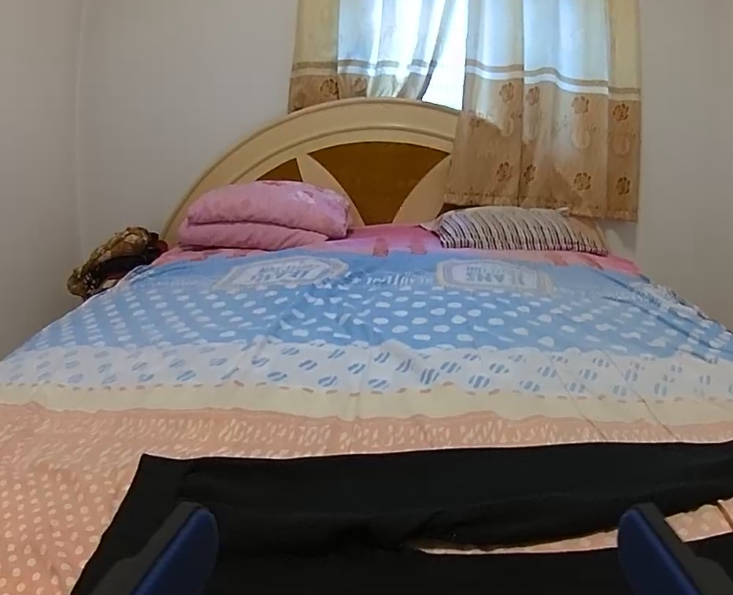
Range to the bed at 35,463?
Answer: The bed at 35,463 sits about 0.44 m away.
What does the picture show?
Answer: A bed with a patterned cover and a curved headboard stands below a curtained window, with a black garment laid across the near end.
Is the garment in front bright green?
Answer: No, the garment in front is black.
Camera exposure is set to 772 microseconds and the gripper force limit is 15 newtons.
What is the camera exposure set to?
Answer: The camera exposure is set to 772 microseconds.
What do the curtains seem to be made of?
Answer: Woven fabric
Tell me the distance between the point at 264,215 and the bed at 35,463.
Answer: Roughly 1.23 m.
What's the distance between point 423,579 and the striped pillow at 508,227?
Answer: ~1.47 m
